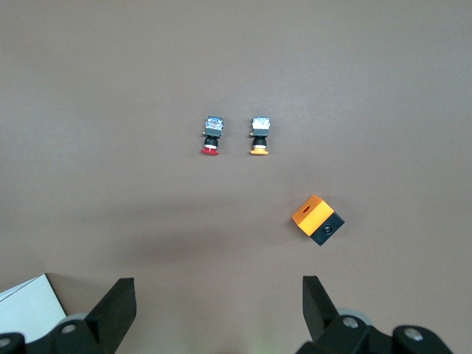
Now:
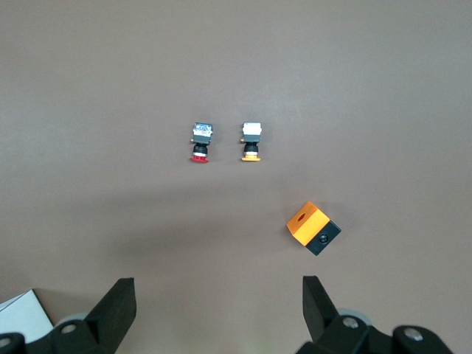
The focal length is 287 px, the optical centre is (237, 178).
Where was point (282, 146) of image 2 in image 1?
[289, 141]
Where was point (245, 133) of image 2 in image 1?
[254, 127]
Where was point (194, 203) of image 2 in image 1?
[203, 194]
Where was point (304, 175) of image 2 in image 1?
[309, 169]
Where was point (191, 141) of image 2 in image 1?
[203, 134]
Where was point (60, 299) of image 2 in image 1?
[70, 285]
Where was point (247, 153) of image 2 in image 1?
[256, 147]
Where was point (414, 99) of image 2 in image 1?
[416, 99]
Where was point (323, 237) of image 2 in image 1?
[327, 228]
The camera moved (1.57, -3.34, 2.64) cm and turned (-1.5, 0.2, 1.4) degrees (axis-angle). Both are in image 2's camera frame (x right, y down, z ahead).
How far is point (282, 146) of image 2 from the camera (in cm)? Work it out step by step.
In image 1: (289, 141)
Lens distortion: small
With the camera's turn undone = (289, 141) rotated by (1.5, -0.2, -1.4) degrees = (287, 132)
Shift in y = 132 − 146 = -14 px
Pixels from centre = 132 − 178 = -46 px
Depth = (focal length × move down − pixels from centre × move ahead) ÷ shift = (287 × (-3.34) − (-46) × 2.64) ÷ (-14) = (-958.58 − (-121.44)) ÷ (-14) = -837.14 ÷ (-14) = 59.8 cm
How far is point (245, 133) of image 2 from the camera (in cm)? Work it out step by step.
In image 1: (254, 127)
Lens distortion: small
With the camera's turn undone = (254, 127) rotated by (1.5, -0.2, -1.4) degrees = (252, 119)
Shift in y = 119 − 133 = -14 px
Pixels from centre = 119 − 178 = -59 px
Depth = (focal length × move down − pixels from centre × move ahead) ÷ shift = (287 × (-3.34) − (-59) × 2.64) ÷ (-14) = (-958.58 − (-155.76)) ÷ (-14) = -802.82 ÷ (-14) = 57.3 cm
